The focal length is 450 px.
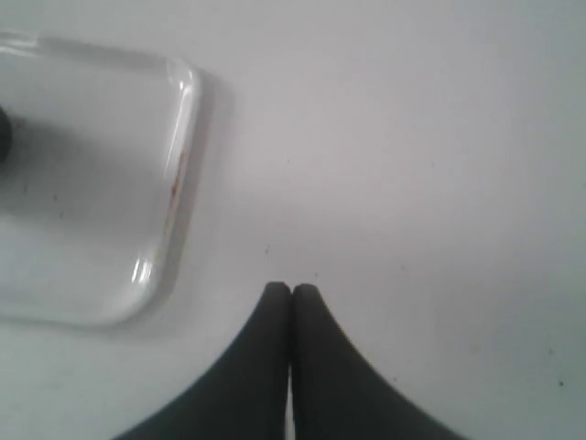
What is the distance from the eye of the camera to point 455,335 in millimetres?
278

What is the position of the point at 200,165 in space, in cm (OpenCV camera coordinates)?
(-6.1, -2.4, 30.3)

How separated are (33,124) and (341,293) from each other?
8.97 inches

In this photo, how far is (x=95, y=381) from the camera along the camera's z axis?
0.246m

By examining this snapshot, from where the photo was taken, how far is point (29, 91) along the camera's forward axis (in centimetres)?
30.8

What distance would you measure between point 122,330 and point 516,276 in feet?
0.813

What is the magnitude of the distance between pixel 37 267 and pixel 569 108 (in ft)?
1.294

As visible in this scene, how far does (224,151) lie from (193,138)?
2.3 cm

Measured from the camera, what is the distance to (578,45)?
1.273 feet

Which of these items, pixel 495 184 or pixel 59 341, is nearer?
pixel 59 341

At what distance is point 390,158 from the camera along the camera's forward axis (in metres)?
0.322

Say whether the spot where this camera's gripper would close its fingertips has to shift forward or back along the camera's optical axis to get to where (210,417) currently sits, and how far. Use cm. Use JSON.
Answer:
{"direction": "back", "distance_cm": 5.8}

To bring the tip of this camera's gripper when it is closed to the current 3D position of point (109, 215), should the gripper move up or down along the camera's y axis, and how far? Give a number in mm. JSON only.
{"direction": "up", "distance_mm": 23}

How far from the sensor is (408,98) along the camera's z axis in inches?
13.57

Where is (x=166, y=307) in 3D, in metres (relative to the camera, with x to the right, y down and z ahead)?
(-0.073, 0.062, 0.265)

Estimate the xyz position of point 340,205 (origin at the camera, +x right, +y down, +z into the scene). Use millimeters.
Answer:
(32, 3, 302)

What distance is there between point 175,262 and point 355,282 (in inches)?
4.42

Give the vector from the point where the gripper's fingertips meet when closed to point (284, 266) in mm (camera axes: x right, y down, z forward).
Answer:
(-4, 9, 162)

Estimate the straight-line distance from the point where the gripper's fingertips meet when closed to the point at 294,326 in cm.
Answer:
2.5

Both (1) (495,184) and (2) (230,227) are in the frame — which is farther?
(1) (495,184)

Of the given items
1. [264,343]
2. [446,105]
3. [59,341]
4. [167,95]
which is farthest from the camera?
[446,105]

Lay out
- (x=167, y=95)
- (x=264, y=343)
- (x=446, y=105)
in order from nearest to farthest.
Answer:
(x=264, y=343) → (x=167, y=95) → (x=446, y=105)

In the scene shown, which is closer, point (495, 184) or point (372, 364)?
point (372, 364)

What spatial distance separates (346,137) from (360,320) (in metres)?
0.128

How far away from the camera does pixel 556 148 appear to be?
34.2cm

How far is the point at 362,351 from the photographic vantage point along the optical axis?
0.268m

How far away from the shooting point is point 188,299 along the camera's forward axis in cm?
26.8
